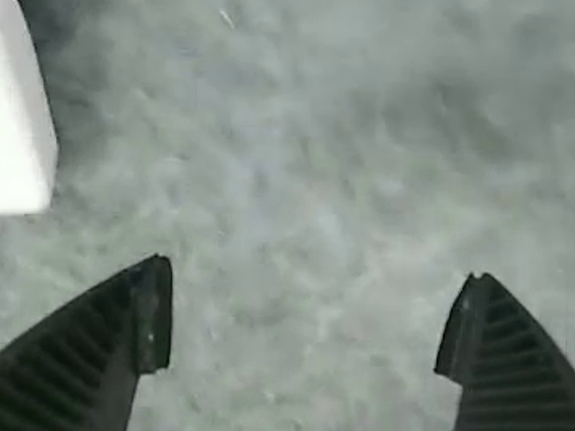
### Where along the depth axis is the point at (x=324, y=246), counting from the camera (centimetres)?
18.5 cm

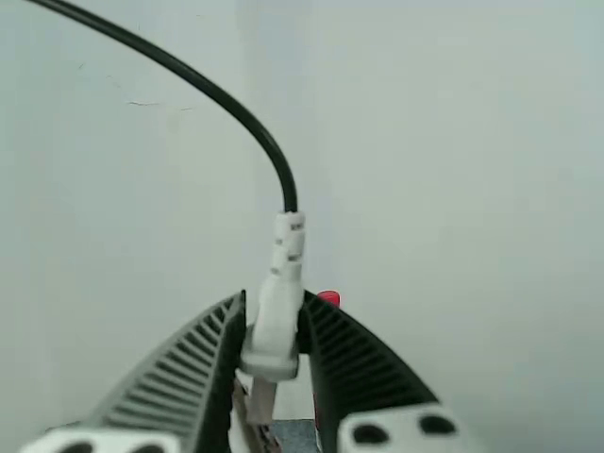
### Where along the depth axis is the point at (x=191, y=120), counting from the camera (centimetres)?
63.6 cm

